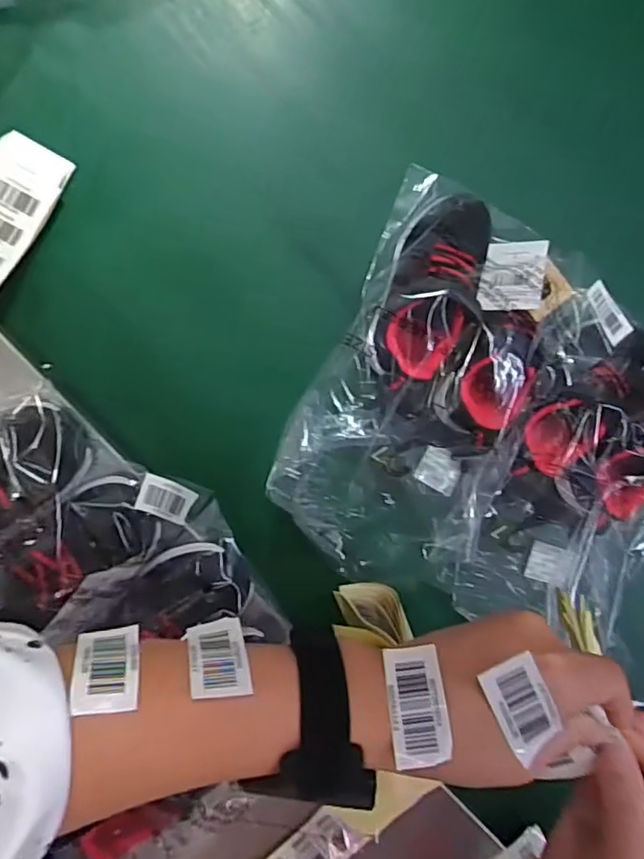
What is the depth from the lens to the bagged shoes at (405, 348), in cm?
46.4
